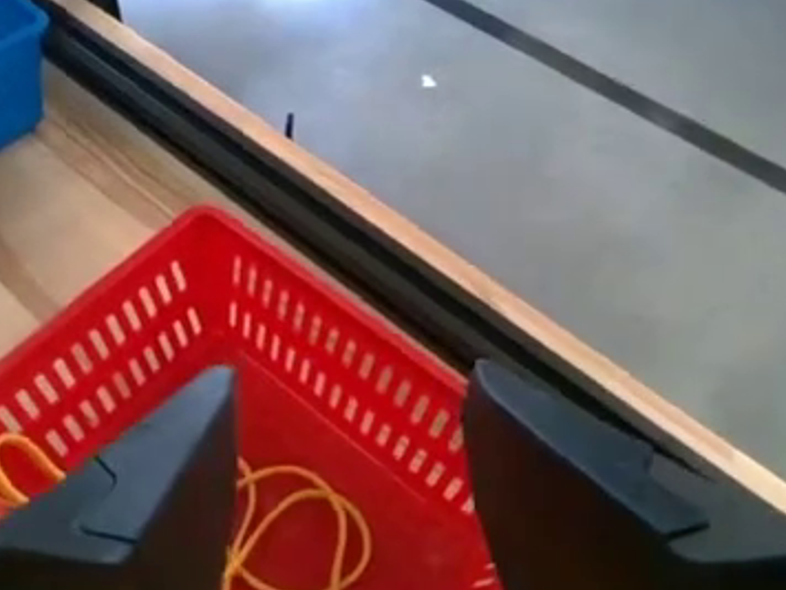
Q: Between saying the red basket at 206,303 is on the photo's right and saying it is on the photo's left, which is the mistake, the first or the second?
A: The first
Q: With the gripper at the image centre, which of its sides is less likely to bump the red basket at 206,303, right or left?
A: Right
